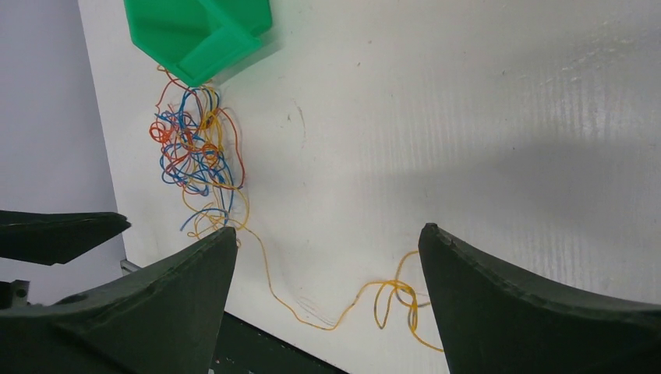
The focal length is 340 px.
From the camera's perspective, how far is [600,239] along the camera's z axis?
162 mm

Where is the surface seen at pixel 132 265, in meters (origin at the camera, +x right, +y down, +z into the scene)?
(-0.417, 0.171, 0.711)

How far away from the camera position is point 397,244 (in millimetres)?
244

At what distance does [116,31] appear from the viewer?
0.55m

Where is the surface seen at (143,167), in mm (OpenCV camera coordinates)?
(-314, -31, 566)

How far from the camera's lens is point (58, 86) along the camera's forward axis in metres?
0.68

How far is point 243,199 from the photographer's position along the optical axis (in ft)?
1.22

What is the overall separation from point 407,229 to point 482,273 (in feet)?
0.49

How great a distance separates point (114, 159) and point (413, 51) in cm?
67.0

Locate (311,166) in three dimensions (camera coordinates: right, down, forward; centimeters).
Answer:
(-1.5, -1.7, 29.1)

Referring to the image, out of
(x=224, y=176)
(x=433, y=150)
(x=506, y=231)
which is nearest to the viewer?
(x=506, y=231)

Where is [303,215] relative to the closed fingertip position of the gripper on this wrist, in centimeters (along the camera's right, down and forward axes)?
(-2.2, 1.0, 15.9)

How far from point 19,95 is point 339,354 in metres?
0.76

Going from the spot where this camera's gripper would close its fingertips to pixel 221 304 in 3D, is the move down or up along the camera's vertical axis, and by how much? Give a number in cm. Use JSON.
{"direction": "down", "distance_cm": 2.7}

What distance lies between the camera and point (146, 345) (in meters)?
0.07

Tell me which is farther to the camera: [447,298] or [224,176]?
[224,176]

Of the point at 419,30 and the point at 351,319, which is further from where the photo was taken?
the point at 351,319

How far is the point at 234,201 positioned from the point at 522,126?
30.3 centimetres

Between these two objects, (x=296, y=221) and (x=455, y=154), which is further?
(x=296, y=221)

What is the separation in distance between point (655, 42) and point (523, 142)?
0.06 meters

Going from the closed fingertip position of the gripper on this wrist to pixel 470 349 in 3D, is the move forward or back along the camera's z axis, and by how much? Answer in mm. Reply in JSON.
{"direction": "back", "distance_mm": 54}

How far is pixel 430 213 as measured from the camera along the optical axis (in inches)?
8.74

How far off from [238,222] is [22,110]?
1.912 ft

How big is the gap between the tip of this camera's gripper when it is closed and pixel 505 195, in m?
0.11

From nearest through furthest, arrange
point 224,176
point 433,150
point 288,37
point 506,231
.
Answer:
point 506,231 < point 433,150 < point 288,37 < point 224,176

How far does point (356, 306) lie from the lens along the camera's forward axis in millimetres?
283

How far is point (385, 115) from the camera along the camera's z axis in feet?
0.77
